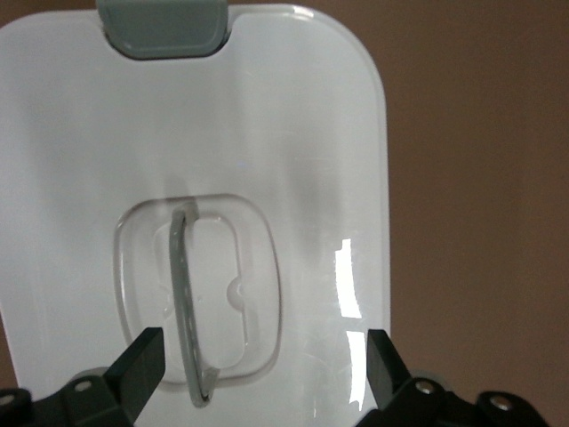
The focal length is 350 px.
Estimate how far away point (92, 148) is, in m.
0.19
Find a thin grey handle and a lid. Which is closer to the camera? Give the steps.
Thin grey handle: pixel (202, 377), depth ≈ 22.0 cm
Lid: pixel (208, 190), depth ≈ 20.0 cm
Comparison: 20.0 < 22.0
Answer: lid
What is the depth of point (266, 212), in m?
0.20
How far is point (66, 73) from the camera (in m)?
0.18
